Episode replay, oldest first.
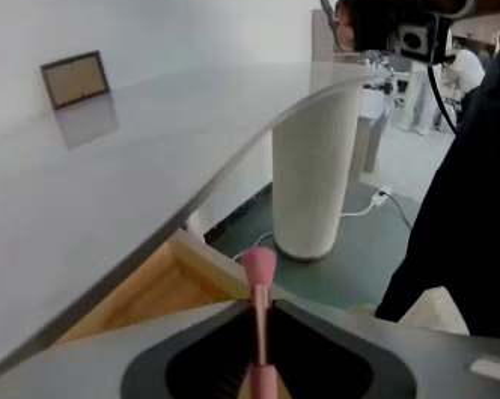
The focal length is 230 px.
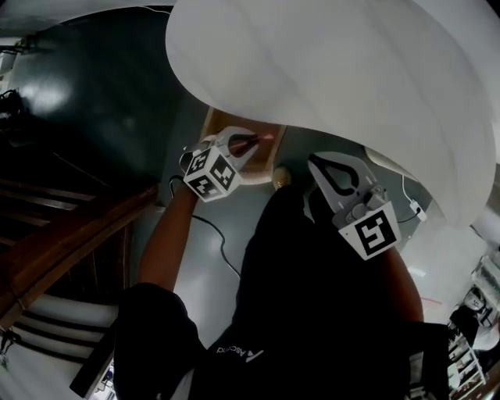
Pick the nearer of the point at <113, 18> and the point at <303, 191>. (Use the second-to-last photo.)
the point at <113, 18>

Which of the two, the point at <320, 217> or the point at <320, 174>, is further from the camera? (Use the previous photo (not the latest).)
the point at <320, 217>

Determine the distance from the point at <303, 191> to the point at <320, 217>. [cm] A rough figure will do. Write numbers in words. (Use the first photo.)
fourteen centimetres

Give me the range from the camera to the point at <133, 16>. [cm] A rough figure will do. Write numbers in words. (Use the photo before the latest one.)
fifty centimetres

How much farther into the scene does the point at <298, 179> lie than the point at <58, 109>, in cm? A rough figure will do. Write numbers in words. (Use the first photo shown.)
thirty-three centimetres

